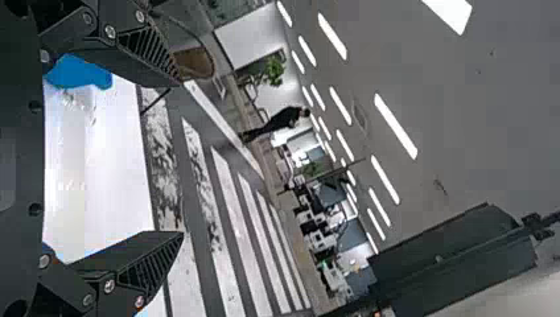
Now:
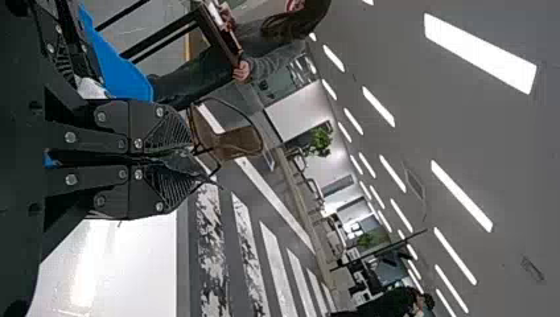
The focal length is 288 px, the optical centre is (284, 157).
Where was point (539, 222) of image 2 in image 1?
[451, 149]
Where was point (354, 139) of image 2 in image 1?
[307, 70]
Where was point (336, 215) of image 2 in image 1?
[285, 145]
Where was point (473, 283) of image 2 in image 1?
[397, 202]
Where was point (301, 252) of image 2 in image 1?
[251, 177]
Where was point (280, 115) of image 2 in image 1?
[232, 39]
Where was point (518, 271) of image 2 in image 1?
[430, 190]
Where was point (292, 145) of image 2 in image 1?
[243, 74]
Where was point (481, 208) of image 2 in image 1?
[411, 138]
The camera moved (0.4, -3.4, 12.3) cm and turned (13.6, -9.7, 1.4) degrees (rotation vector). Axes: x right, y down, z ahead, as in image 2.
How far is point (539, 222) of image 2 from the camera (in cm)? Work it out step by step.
Same point in image 1: (451, 149)
Lens distortion: small
With the camera's turn undone = (451, 149) rotated by (-13.6, 9.7, -1.4) degrees = (530, 216)
Shift in x = 530 - 539 = -9 px, too small to triangulate
Estimated depth ≈ 282.1 cm
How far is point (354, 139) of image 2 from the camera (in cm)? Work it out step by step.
Same point in image 1: (307, 70)
Lens distortion: small
With the camera's turn undone = (307, 70) rotated by (-13.6, 9.7, -1.4) degrees = (354, 139)
Shift in x = 354 - 354 = 0 px, too small to triangulate
Estimated depth ≈ 834.3 cm
